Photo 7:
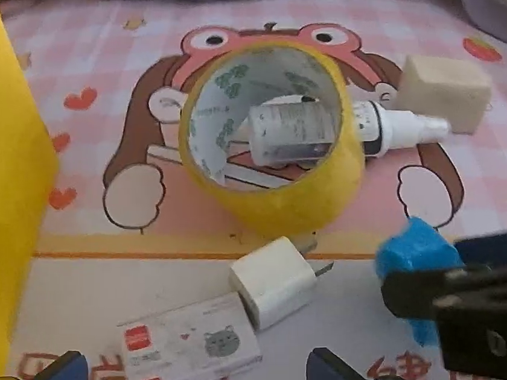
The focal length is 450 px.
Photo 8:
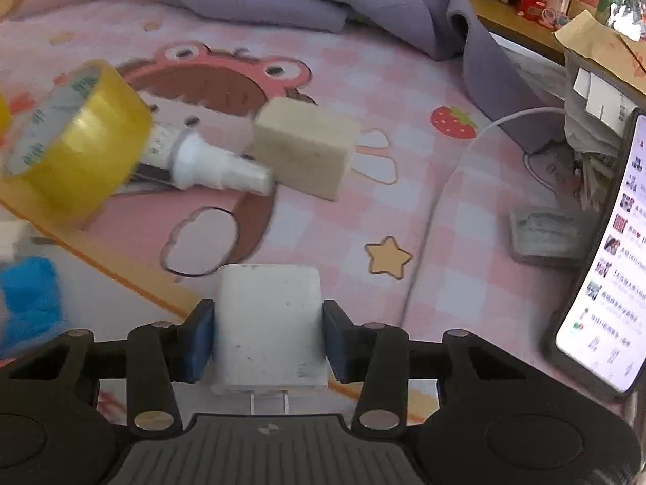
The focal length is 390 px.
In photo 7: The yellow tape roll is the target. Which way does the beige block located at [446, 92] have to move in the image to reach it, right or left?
left
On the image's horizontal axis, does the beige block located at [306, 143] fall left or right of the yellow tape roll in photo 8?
right
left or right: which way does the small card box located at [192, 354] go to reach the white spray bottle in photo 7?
right
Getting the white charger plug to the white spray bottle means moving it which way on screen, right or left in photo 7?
right
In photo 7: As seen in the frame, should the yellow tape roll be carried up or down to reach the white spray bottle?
up
